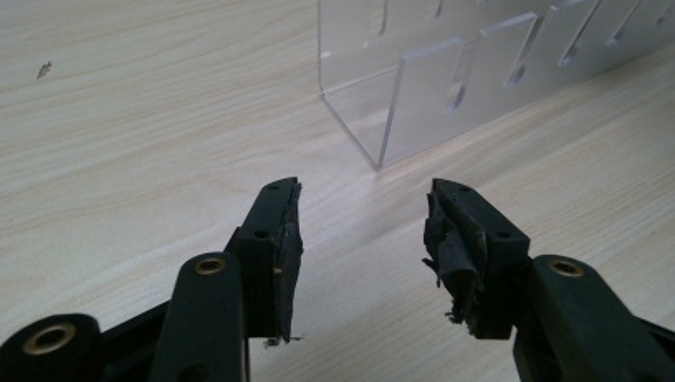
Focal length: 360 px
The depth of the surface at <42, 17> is 26.4 centimeters.
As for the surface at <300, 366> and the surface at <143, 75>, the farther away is the surface at <143, 75>.
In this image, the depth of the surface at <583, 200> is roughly 18.9 centimeters.
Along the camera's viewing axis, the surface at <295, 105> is 22.1 centimeters out.
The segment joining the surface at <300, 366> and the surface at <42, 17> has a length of 31.1 centimeters.
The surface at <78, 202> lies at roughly 17.9 centimeters from the camera.
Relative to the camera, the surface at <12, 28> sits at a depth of 25.5 centimeters.
